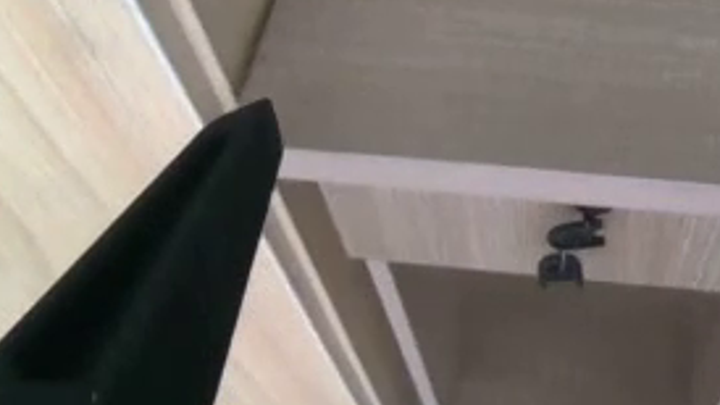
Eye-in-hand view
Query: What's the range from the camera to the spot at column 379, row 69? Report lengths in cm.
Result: about 41.9 centimeters
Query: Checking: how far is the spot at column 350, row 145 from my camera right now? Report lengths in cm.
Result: about 40.0 centimeters
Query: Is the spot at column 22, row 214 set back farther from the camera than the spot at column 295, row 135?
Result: yes
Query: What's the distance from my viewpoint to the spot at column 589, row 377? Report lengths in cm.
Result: about 89.5 centimeters
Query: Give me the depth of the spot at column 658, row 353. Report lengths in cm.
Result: about 89.5 centimeters
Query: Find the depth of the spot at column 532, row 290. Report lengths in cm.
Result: about 95.0 centimeters
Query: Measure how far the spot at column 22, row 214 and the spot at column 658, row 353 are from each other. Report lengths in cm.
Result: about 63.0 centimeters
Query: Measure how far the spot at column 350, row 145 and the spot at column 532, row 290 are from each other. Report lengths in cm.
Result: about 59.4 centimeters
